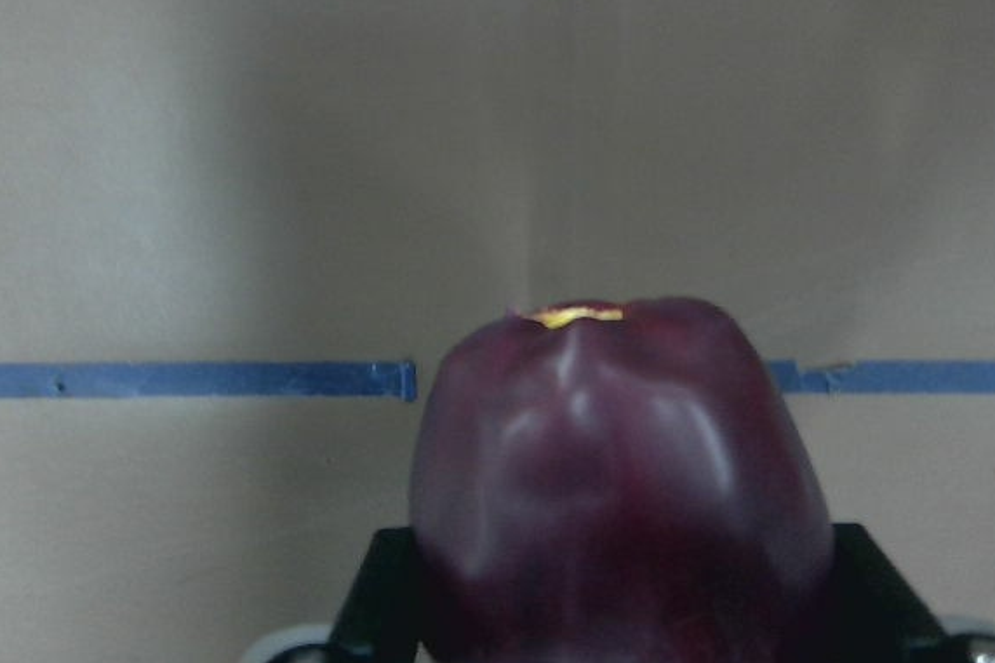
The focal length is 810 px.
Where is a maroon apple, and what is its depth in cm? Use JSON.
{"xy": [620, 510], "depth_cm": 12.9}
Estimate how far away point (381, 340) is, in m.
0.21
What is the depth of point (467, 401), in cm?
14.4
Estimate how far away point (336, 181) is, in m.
0.19
